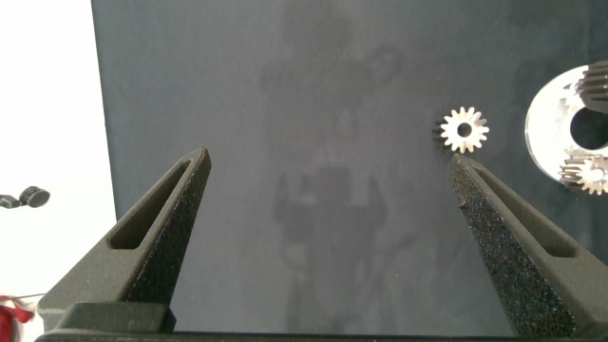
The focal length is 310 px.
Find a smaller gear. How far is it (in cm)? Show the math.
Location: (463, 129)
Opposite edges: (442, 137), (484, 123)
Span in pixels = √((484 - 442)² + (137 - 123)²) = 44 px
Real span ≈ 4.6 cm
Depth = focal length · real span / span in pixels = 310 · 4.6 / 44 = 32.4 cm
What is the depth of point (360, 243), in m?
0.381
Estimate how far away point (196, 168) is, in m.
0.110
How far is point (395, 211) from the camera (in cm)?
37.5
